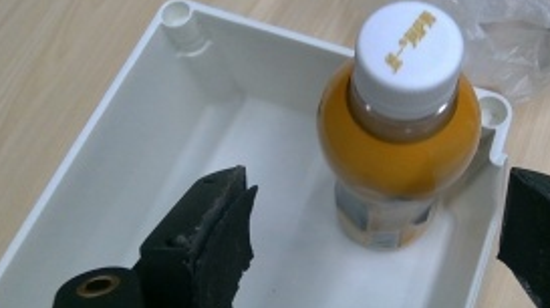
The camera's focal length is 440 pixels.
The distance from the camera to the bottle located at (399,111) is 12.5 cm.
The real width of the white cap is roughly 2.9 cm.
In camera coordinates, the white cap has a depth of 12.0 cm.
